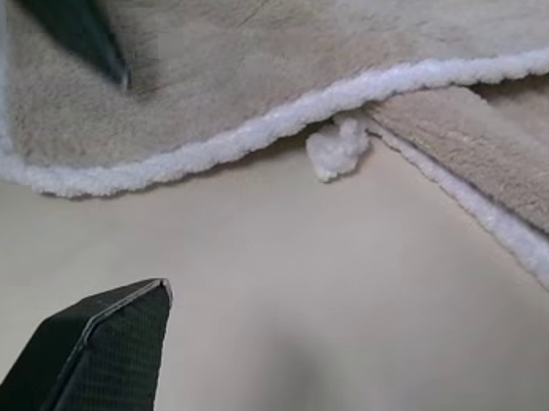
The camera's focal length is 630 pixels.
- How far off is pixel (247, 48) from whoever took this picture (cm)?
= 23.0
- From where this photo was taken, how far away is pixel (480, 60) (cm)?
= 21.5
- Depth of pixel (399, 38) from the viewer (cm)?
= 22.6
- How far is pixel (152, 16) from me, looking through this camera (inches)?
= 9.4
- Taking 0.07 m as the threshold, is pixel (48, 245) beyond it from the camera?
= Yes.
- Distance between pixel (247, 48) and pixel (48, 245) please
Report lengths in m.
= 0.103
